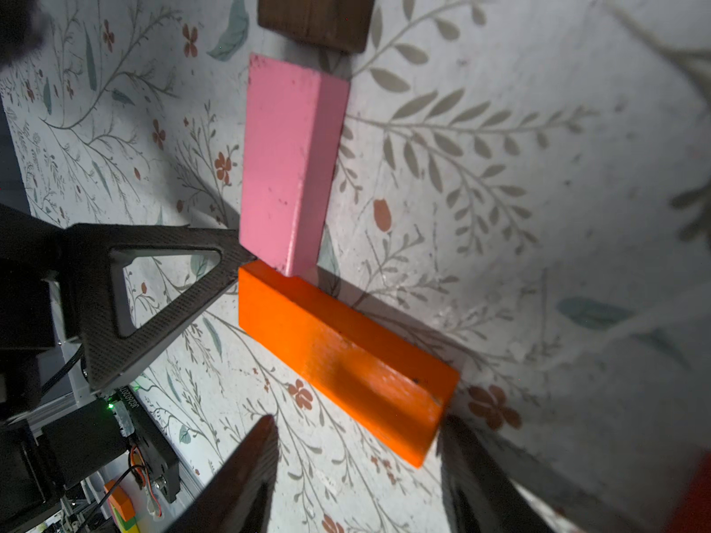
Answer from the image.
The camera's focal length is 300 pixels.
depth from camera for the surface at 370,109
0.087 m
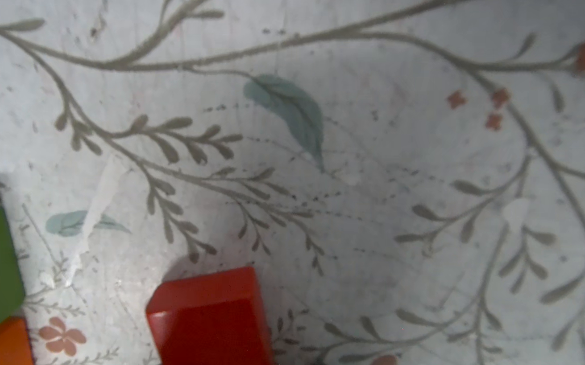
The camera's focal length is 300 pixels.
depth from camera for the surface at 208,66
0.073 m
